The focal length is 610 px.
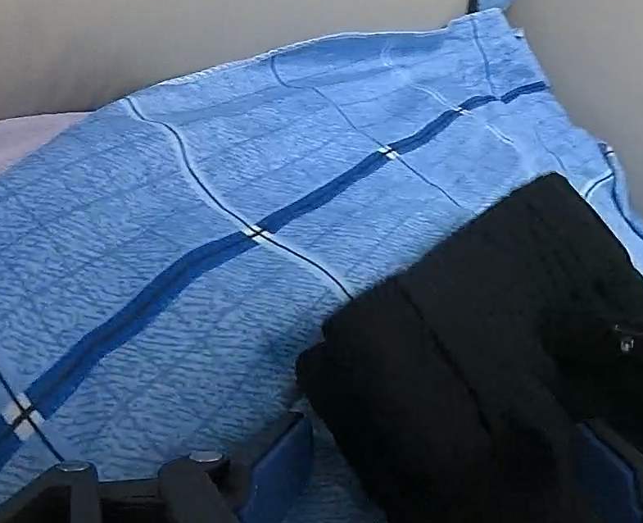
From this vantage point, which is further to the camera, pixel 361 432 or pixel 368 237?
pixel 368 237

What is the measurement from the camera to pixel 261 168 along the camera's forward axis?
24.6cm

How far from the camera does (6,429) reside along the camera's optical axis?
0.129 meters

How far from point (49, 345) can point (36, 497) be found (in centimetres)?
6.8

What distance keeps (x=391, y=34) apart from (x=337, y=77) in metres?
0.074

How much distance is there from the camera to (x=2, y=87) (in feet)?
0.644

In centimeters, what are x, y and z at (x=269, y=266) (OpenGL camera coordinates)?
(-1.8, -0.2, -20.7)

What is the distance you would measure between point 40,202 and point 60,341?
0.049m

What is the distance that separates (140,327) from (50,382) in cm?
3.2

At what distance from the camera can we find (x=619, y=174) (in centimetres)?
48.7

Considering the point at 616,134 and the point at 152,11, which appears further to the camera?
the point at 616,134

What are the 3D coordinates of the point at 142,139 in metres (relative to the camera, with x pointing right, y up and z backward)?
(-0.068, 0.045, -0.221)

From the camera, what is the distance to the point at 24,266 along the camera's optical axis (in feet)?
0.520

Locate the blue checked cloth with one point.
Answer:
(140, 255)

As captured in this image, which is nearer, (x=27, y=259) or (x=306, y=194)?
(x=27, y=259)

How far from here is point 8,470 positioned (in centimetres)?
12.5

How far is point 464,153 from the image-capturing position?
34.3 centimetres

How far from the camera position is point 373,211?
26.1 cm
